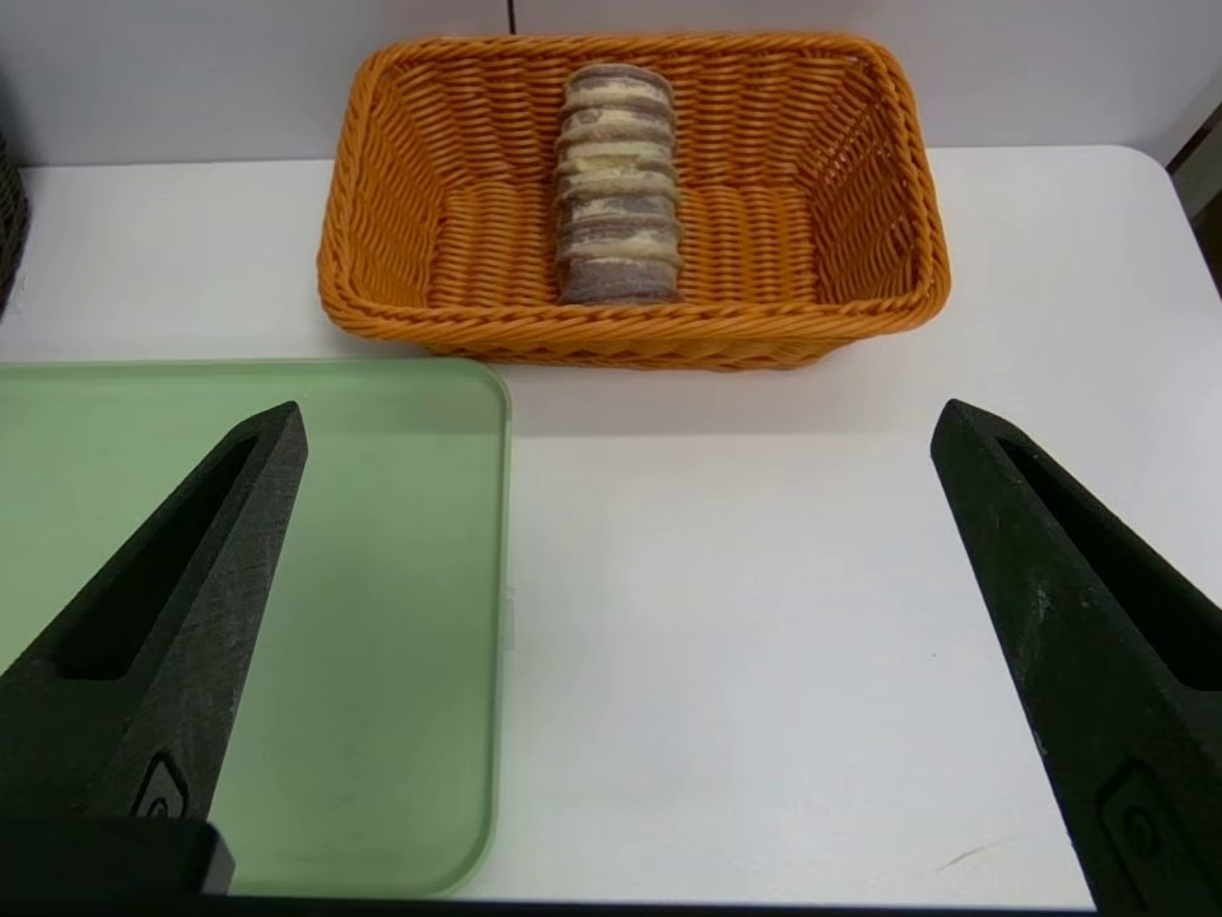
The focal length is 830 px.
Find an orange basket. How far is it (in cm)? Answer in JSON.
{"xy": [812, 246], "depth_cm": 47.9}
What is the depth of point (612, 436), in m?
0.448
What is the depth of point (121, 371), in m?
0.470
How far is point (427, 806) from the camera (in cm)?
36.5
